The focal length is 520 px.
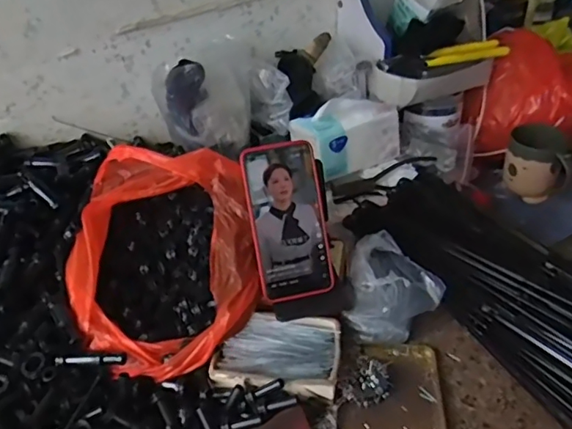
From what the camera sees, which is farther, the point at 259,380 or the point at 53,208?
the point at 53,208

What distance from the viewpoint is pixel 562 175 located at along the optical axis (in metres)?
0.81

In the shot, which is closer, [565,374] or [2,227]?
[565,374]

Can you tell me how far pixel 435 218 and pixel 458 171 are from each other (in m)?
0.14

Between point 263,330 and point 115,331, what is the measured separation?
15.4cm

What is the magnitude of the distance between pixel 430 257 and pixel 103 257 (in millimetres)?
382

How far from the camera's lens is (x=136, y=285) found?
22.99 inches

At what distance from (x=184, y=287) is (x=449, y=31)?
2.023 ft

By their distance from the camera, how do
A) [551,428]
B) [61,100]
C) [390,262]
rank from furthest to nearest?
[61,100]
[390,262]
[551,428]

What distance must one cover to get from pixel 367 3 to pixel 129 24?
382 millimetres

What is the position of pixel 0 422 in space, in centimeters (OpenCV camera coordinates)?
(-26.4, 19.1, 47.8)

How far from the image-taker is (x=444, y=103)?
2.911 feet

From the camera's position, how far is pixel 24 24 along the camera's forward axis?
67.8 centimetres

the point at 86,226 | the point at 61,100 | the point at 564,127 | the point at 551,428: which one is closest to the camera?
the point at 551,428

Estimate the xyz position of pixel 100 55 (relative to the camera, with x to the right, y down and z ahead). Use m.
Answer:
(-0.267, -0.230, 0.746)

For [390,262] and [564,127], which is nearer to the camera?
[390,262]

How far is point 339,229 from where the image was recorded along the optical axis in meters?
0.73

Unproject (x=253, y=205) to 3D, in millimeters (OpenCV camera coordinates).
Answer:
(-34, -9, 547)

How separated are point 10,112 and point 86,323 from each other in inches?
14.38

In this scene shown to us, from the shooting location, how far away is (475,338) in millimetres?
574

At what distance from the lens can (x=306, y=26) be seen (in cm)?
90.8

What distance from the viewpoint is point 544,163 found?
2.659ft

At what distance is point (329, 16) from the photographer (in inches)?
36.24
